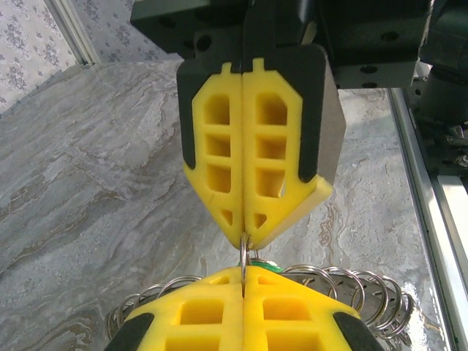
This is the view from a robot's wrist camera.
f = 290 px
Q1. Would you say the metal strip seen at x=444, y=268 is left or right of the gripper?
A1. Right

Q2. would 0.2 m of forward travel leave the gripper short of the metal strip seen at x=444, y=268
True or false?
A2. False

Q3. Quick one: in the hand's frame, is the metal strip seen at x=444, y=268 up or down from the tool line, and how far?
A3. Down 0.103 m

